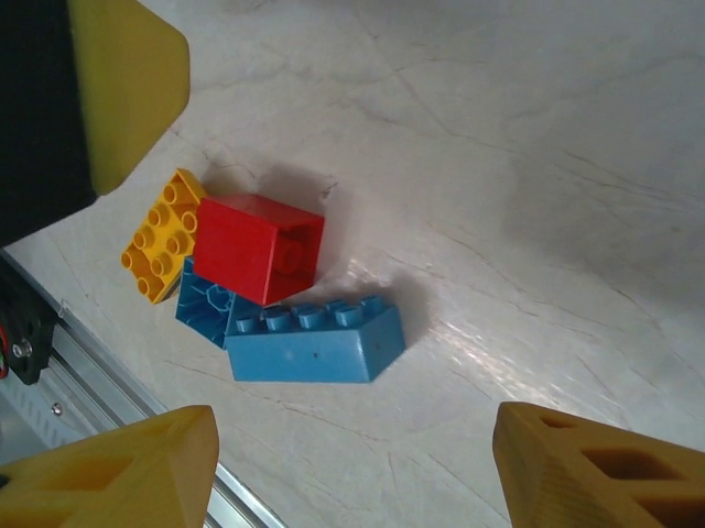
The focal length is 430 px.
**If the robot collected items in top-down order as shown in the photo, which of the blue lego at 338,341 or the yellow lego at 165,237 would be collected earlier?**
the yellow lego

**For someone facing the camera, would it be right to tell them the yellow lego at 165,237 is on their right compared to the blue lego at 338,341?**
yes

**If someone viewed this photo upside down, would the yellow lego at 165,237 look higher than the blue lego at 338,341 to them?**
no

**In Hebrew reading order, which of the blue lego at 338,341 or the yellow lego at 165,237 would be read last?**
the yellow lego

